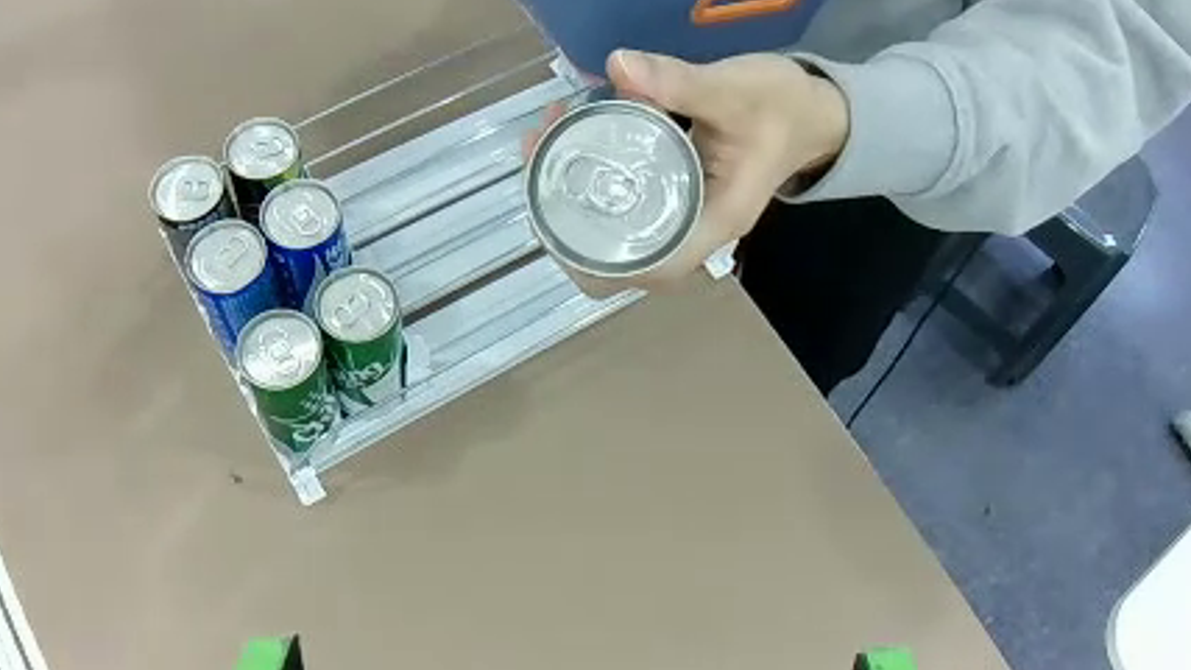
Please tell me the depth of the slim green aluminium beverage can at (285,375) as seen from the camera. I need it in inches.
22.5 inches.
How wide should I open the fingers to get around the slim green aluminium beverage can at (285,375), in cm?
4.6 centimetres.
